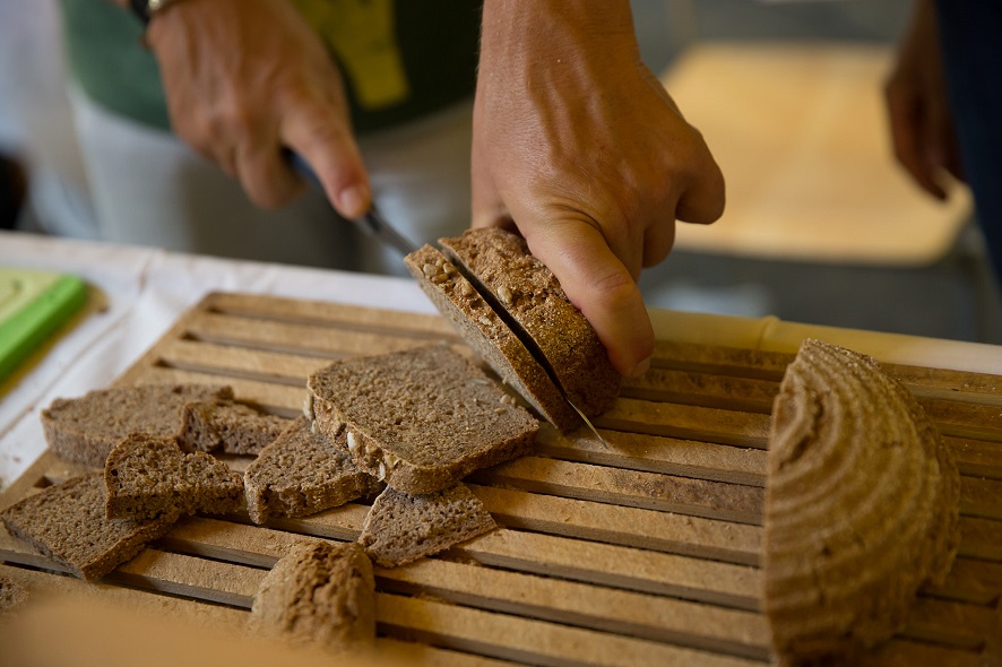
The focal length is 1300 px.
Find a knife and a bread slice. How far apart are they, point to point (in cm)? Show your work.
Knife: pixel (366, 219), depth ≈ 68.5 cm
Bread slice: pixel (420, 417), depth ≈ 57.5 cm
Gap across the image ≈ 10.4 cm
Depth gap = 68.5 - 57.5 = 11.0 cm
Total distance = √(gap across the image² + depth gap²) = √(10.4² + 11.0²) = 15.1 cm
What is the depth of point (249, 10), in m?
0.709
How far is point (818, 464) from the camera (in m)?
0.491
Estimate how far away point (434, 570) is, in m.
0.528
